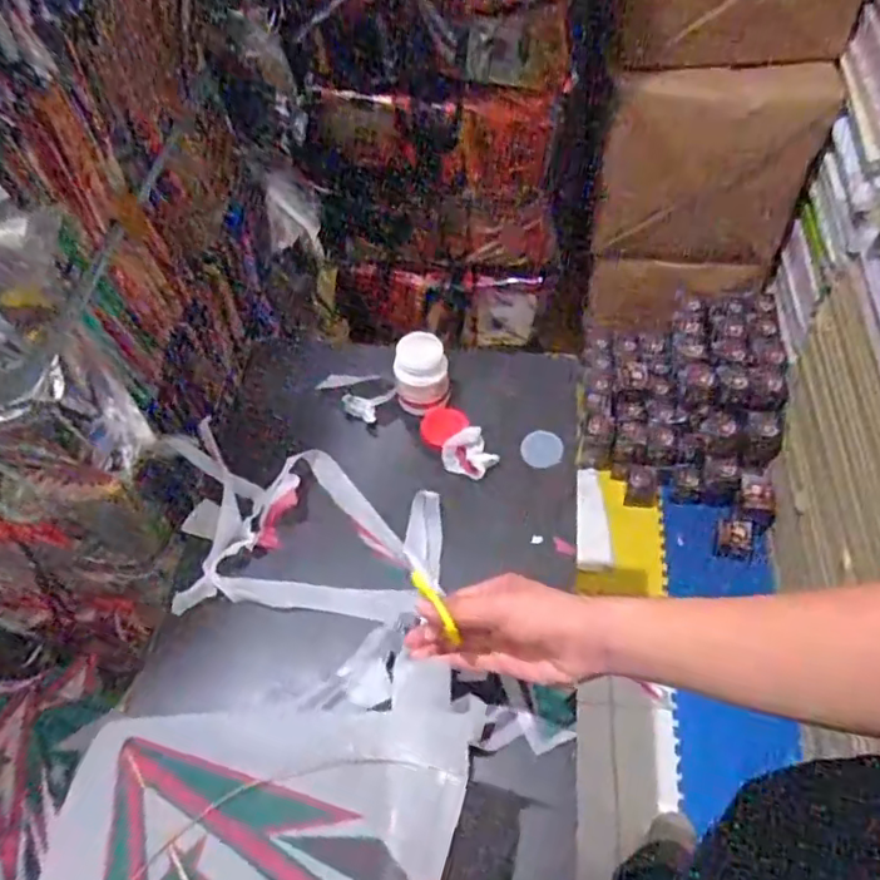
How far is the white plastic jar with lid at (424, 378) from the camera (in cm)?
78.9
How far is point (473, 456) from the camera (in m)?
0.768
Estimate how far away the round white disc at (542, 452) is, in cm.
78.8
